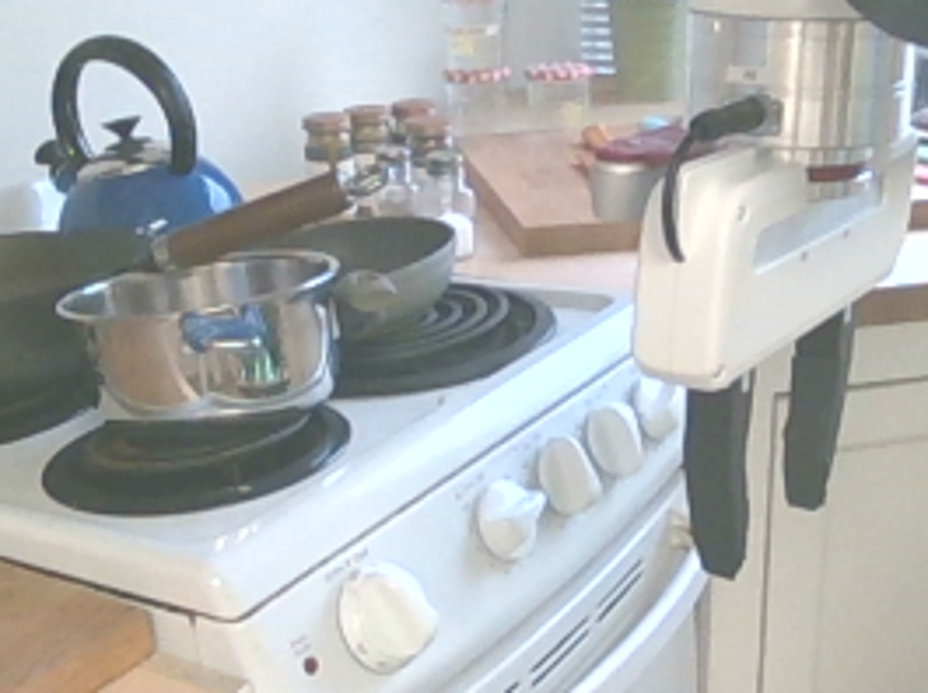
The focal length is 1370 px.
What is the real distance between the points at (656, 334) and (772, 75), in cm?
10.4
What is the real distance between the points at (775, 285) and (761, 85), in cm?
7.4
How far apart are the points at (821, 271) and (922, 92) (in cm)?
9.0
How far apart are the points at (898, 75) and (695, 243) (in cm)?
10.9
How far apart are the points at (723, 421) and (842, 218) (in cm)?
10.2
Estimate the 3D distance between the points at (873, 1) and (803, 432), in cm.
25.5
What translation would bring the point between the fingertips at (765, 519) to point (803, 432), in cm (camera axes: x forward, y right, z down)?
2.0, 2.2, -3.9
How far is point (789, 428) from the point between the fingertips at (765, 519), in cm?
5.0
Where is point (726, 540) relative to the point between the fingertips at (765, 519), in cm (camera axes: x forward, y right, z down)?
-4.4, -2.5, 0.6
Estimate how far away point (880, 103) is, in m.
0.51
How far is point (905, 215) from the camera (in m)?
0.62
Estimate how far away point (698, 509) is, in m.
0.57
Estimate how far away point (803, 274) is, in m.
0.54
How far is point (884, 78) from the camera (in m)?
0.51
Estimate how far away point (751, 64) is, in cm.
50.4
